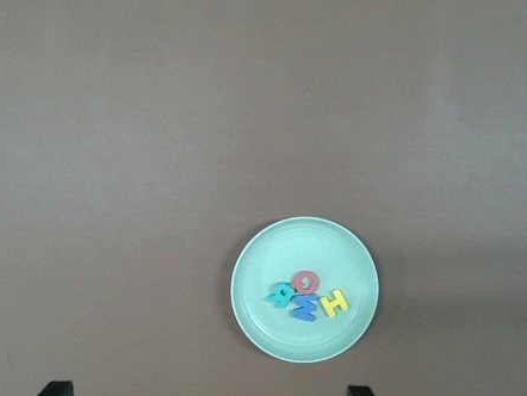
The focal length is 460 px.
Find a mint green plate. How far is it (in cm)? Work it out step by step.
Position in the image: (298, 243)
Opposite edges: (231, 289), (378, 289)
Size in pixels = 378 − 231 = 147 px
Actual size ≈ 19.8 cm
Depth = focal length × actual size ÷ size in pixels = 460 × 19.8 ÷ 147 = 62.0 cm
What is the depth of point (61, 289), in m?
0.647
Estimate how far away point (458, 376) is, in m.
0.656
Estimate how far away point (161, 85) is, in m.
0.627
